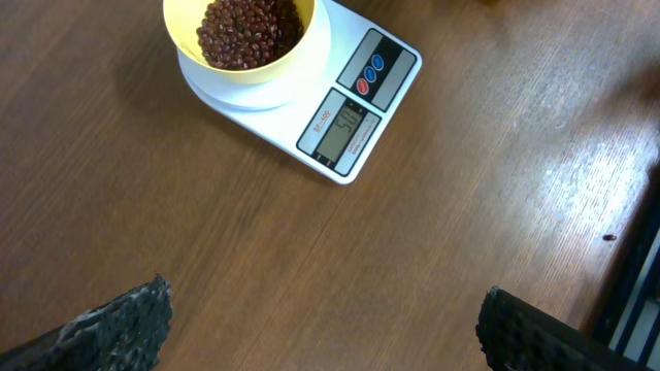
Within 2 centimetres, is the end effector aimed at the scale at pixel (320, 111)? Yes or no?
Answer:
yes
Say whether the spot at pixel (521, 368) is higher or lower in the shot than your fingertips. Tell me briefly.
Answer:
The spot at pixel (521, 368) is lower in the shot.
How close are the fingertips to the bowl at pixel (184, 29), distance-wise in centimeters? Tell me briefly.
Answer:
Close to 27.0 centimetres.
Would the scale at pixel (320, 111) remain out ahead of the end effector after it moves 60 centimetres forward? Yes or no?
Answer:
no
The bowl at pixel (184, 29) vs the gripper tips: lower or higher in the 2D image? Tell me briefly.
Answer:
The bowl at pixel (184, 29) is higher in the 2D image.
